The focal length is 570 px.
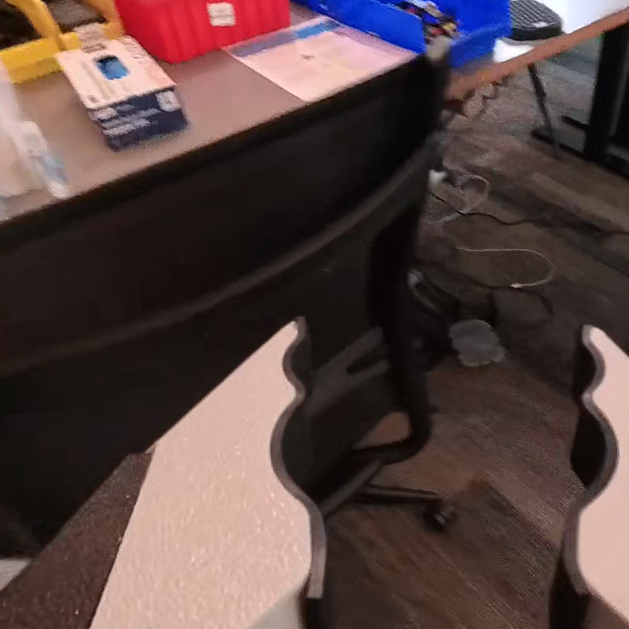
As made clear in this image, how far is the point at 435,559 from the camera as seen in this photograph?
3.673ft

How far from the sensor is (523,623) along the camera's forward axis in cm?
98.1

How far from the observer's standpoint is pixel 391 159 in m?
0.48

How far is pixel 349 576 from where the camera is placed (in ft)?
3.74

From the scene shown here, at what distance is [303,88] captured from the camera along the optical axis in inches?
38.10

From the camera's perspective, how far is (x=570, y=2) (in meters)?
1.22

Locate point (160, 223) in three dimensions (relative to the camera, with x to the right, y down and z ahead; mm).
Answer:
(-88, -54, 403)

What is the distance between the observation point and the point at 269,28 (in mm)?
1159

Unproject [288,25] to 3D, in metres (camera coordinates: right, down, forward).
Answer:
(-0.022, -0.527, 1.173)

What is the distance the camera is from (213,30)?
1.11 metres

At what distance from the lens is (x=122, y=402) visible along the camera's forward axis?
0.52 m

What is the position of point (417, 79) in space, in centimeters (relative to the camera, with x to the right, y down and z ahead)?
(8.5, -17.6, 45.1)
